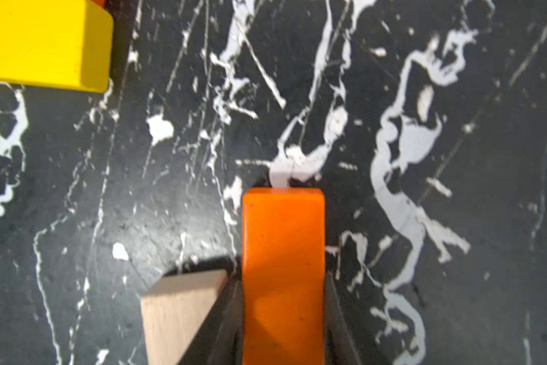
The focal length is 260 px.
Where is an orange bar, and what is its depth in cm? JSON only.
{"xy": [283, 213], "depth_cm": 8.6}
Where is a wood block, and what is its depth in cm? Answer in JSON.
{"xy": [31, 39], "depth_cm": 9.5}
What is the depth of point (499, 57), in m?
0.10
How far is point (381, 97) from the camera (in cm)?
10.2
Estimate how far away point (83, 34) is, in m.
0.09
